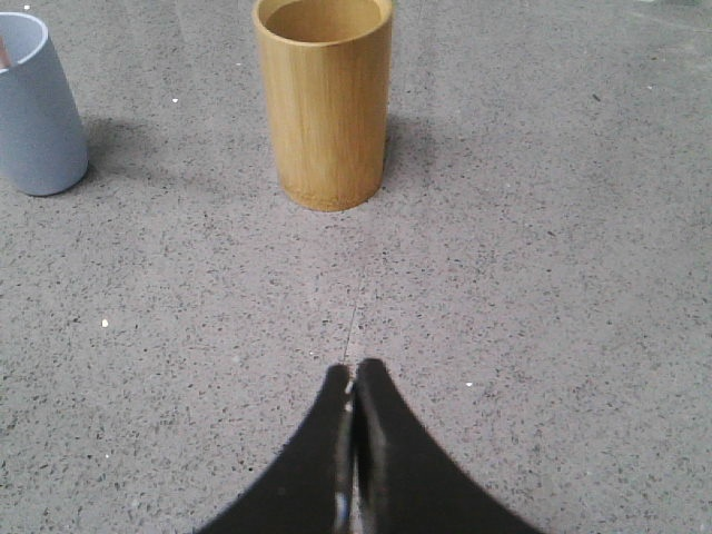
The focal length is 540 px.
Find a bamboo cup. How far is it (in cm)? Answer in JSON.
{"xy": [325, 49], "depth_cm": 28.5}
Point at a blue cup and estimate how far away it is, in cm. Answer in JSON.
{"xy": [42, 141], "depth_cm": 36.2}
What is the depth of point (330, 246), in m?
0.371
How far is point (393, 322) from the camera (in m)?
0.333
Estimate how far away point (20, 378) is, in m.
0.311
